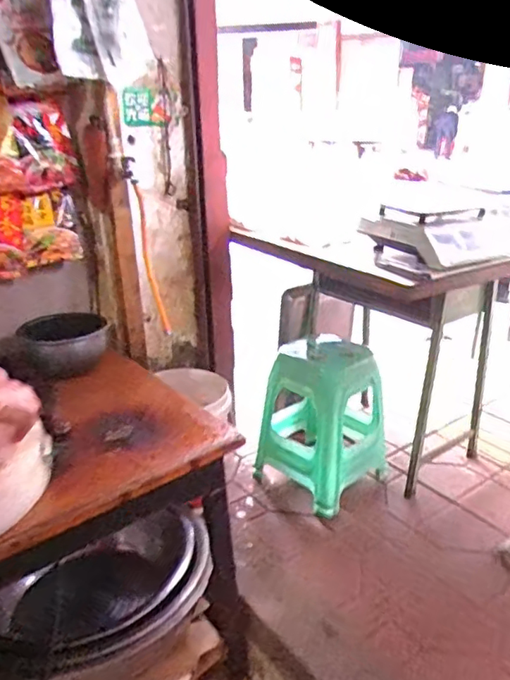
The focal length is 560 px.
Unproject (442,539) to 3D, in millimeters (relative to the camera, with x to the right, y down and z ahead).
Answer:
(540, 576, 1601)

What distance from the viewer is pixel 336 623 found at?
1.34 m

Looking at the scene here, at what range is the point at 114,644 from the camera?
1247 mm

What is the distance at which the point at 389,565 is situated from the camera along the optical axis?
1.50 meters

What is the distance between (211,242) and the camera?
5.889ft

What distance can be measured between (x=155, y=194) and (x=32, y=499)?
933 mm

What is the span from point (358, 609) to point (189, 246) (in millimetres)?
1126

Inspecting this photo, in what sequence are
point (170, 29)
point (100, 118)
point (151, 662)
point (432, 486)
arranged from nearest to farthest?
point (151, 662) < point (100, 118) < point (170, 29) < point (432, 486)

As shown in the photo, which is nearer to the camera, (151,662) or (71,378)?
(151,662)

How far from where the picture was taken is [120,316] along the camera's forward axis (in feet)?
5.57

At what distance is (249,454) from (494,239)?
105.8 cm

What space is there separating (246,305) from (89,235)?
1.863 feet

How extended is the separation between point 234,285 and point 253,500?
69.6 centimetres

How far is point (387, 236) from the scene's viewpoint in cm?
145.1

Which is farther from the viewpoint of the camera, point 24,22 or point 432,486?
point 432,486

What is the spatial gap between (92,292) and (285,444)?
2.449ft

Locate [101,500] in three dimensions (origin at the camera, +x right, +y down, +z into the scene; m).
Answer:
(-0.280, 0.294, 1.042)

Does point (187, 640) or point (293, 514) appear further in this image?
point (293, 514)

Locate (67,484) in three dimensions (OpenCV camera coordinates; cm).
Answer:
(-35.3, 27.2, 107.2)

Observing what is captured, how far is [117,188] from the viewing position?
4.913 feet

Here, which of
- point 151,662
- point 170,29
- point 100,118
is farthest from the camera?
point 170,29

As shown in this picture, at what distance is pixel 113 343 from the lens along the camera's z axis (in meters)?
1.72

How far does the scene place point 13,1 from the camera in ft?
4.36
